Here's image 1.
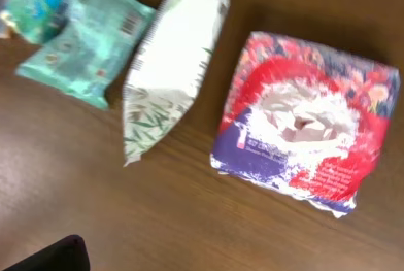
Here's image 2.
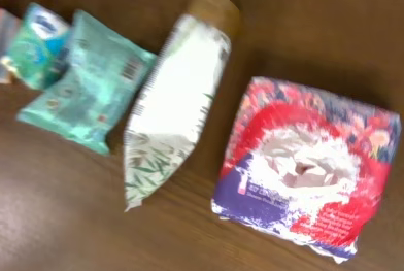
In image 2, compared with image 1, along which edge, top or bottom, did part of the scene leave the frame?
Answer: Bottom.
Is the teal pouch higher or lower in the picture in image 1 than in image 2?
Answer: Higher.
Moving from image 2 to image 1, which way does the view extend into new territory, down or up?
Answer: Down.
